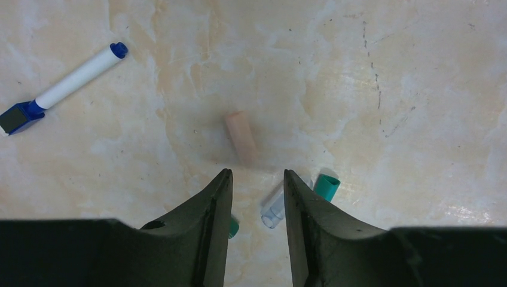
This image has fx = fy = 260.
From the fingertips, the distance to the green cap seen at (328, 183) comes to 0.047 m.
